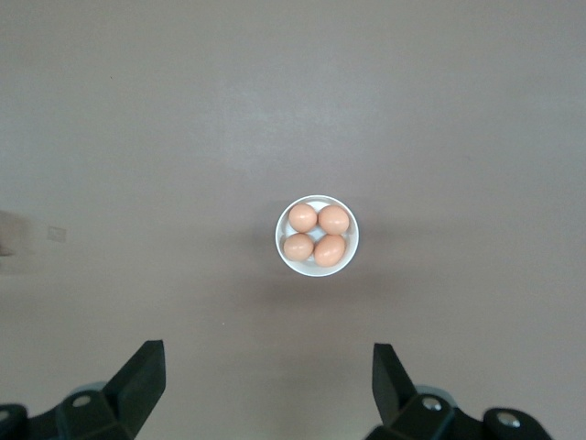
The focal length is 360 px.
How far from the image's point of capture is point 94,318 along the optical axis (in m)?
0.583

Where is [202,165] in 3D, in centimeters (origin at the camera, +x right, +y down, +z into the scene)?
(-14.2, -8.6, 54.3)

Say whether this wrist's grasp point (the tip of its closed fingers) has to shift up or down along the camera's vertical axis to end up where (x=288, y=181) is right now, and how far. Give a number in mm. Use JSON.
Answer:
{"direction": "up", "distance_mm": 120}

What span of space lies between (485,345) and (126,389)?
0.608m

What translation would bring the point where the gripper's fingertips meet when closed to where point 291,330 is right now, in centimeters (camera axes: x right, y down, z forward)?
(0.5, 11.8, 41.6)

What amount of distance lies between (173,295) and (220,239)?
0.122 m

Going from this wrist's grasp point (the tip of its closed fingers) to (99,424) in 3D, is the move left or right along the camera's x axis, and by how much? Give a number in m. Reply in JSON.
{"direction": "left", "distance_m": 0.043}

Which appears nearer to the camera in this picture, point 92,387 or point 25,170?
point 25,170

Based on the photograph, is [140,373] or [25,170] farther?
[25,170]

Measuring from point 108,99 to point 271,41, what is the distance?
260 mm

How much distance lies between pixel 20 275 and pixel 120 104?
32.6 cm

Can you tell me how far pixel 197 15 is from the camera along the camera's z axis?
0.512 m

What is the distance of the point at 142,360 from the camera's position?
13.0cm

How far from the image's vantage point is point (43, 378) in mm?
600

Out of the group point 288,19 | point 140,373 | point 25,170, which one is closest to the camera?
point 140,373

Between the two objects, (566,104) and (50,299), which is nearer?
(566,104)

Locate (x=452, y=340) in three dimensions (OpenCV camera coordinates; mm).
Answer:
(258, 195, 576)

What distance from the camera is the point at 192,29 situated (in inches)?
20.28

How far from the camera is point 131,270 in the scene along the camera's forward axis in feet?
1.869

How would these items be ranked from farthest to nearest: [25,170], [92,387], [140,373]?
[92,387], [25,170], [140,373]

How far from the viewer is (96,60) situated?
0.524 m

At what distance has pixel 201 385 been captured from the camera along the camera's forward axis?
23.52 inches

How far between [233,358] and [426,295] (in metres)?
0.332

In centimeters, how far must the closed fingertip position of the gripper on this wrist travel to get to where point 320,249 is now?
35.1

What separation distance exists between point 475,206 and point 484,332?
20.8 cm

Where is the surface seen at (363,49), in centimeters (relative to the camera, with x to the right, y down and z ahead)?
(9.9, -25.2, 51.4)

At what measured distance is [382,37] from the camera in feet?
1.678
